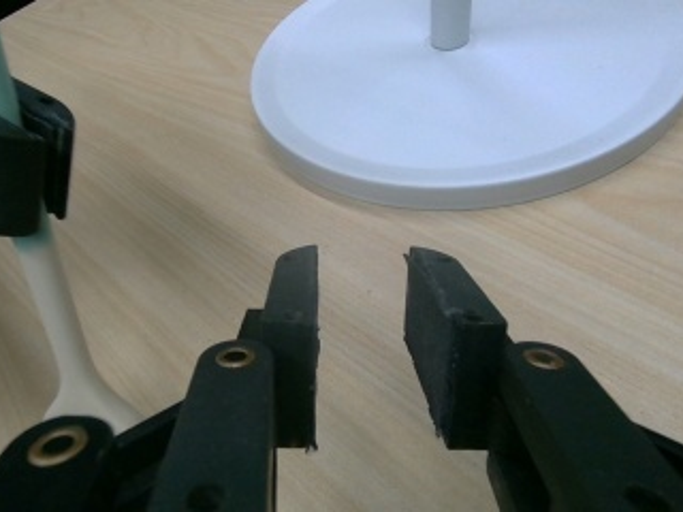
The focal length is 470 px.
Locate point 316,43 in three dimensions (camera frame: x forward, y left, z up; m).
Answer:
(0.255, 0.014, 0.117)

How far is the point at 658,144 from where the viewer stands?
0.605 ft

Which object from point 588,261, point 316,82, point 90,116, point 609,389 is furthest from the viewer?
point 90,116

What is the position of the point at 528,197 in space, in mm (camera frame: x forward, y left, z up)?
(177, -70, 22)

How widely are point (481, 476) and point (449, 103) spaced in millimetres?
150

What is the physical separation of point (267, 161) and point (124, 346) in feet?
0.343

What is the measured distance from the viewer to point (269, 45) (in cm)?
26.2

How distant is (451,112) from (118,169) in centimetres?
16.9

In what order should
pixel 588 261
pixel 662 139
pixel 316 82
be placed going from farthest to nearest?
1. pixel 316 82
2. pixel 662 139
3. pixel 588 261

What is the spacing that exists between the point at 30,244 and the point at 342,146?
13.3 centimetres

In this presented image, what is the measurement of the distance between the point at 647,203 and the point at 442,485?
0.403 feet

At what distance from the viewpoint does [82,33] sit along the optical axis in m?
0.355

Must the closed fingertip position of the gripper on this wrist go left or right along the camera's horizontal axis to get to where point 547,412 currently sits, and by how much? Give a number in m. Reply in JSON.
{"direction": "right", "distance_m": 0.021}

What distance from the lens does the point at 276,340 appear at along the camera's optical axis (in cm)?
7.4

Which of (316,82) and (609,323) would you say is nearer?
(609,323)

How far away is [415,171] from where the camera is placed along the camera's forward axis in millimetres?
184

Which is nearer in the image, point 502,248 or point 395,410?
point 395,410

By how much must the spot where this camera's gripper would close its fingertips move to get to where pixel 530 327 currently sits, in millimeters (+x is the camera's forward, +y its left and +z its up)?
(37, -55, -16)

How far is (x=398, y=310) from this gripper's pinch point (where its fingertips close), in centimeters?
5.2

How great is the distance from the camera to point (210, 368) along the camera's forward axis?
6.7 centimetres

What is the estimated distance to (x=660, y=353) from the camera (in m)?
0.138

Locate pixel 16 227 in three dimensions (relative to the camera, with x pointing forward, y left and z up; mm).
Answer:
(88, 64, 6)

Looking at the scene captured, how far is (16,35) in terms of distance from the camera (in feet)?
1.239

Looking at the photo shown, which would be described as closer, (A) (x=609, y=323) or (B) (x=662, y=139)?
(A) (x=609, y=323)

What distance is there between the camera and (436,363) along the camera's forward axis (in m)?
0.079

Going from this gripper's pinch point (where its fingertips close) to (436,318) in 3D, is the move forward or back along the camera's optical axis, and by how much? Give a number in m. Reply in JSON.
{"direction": "back", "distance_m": 0.034}

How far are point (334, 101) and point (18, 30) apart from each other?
33.8 centimetres
